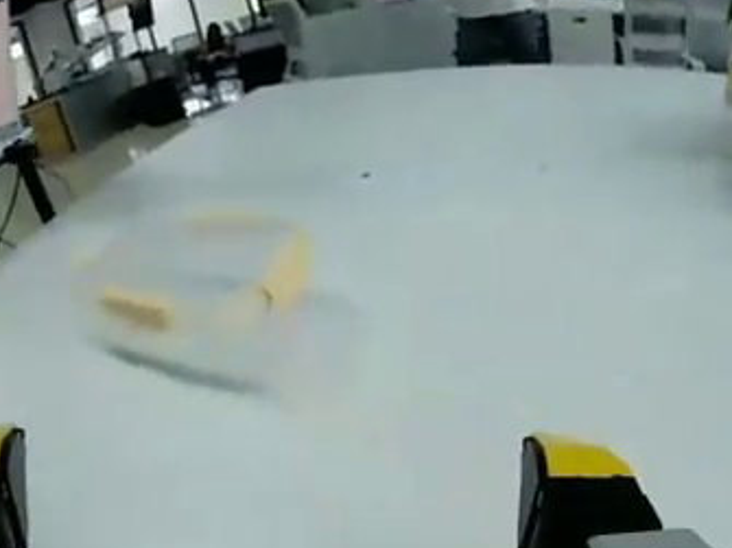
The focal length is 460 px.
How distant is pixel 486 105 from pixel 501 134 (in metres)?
0.143

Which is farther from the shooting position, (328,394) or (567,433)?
(328,394)

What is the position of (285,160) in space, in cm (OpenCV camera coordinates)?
(-11.3, -16.3, 64.5)

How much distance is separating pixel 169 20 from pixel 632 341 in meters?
5.998

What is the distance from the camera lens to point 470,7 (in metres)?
2.133

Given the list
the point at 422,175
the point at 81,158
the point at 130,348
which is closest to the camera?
the point at 130,348

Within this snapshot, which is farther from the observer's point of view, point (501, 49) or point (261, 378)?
point (501, 49)

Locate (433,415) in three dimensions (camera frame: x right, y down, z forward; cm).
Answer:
(4.2, 8.2, 26.1)

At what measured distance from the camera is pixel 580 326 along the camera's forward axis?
298 mm

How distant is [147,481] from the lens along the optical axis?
23.6 cm

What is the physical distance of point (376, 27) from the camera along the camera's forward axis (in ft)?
4.241

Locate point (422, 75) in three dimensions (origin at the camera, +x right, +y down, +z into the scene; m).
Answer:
(0.143, -0.439, 0.974)

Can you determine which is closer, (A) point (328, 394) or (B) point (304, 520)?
(B) point (304, 520)

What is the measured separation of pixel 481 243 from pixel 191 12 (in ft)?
18.787

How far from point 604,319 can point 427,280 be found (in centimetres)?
14.3

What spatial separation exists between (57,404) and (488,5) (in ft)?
8.185

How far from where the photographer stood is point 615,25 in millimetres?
2262

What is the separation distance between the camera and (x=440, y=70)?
0.995 meters

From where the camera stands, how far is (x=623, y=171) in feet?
1.534

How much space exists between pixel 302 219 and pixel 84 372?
0.879 ft

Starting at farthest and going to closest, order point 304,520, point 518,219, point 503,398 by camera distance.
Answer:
point 518,219
point 503,398
point 304,520

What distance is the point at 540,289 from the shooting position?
0.337 metres

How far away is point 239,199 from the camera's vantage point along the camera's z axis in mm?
555
